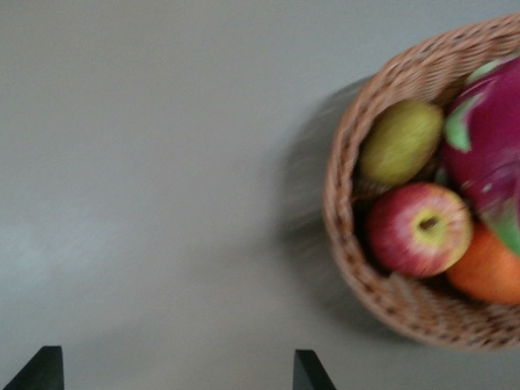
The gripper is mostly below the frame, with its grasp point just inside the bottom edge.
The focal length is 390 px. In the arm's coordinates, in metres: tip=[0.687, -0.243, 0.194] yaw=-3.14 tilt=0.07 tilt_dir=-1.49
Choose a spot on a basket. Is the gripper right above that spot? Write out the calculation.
Basket: at (404, 305)
Where the gripper would land: (194, 287)
Error right in the picture ≈ 0.163 m
Error up in the picture ≈ -0.006 m
Picture right, in the arm's axes = (cos(yaw), sin(yaw)) = (cos(-3.14), sin(-3.14)) = (-1.000, -0.002)
Picture up, in the arm's axes = (-sin(yaw), cos(yaw)) = (0.002, -1.000)
Move = error right × picture right + error up × picture up = 0.163 × (-1.000, -0.002) + (-0.006) × (0.002, -1.000) = (-0.163, 0.006) m
Goal = tip + move = (0.687, -0.243) + (-0.163, 0.006) = (0.524, -0.237) m
Distance to move = √((-0.163)² + 0.006²) = 0.163 m
Lined up (within 0.02 m)? 0.163 ≥ 0.02, so no
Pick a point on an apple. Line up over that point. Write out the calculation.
Apple: at (421, 229)
Where the gripper would land: (194, 287)
Error right in the picture ≈ 0.172 m
Error up in the picture ≈ 0.052 m
Picture right, in the arm's axes = (cos(yaw), sin(yaw)) = (cos(-3.14), sin(-3.14)) = (-1.000, -0.002)
Picture up, in the arm's axes = (-sin(yaw), cos(yaw)) = (0.002, -1.000)
Move = error right × picture right + error up × picture up = 0.172 × (-1.000, -0.002) + 0.052 × (0.002, -1.000) = (-0.172, -0.052) m
Goal = tip + move = (0.687, -0.243) + (-0.172, -0.052) = (0.515, -0.295) m
Distance to move = √((-0.172)² + (-0.052)²) = 0.180 m
Lined up before the move (within 0.02 m)? 0.180 ≥ 0.02, so no
